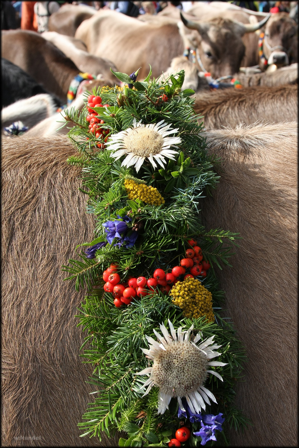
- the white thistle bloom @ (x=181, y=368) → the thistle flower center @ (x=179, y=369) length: 0.2 cm
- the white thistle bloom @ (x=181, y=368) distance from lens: 52.3 cm
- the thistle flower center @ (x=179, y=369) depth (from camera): 52.3 cm
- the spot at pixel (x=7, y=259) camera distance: 57.4 cm
